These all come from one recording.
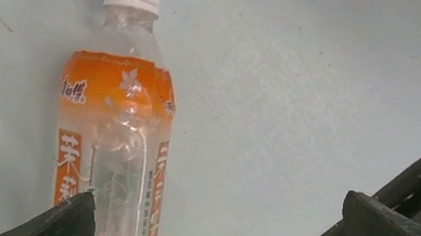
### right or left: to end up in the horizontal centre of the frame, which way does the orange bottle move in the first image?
right

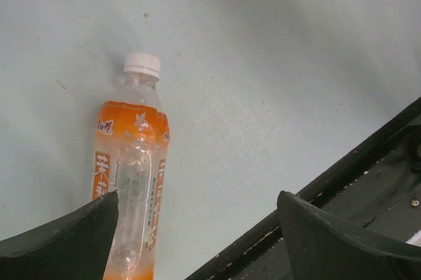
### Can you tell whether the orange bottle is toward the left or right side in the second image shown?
left

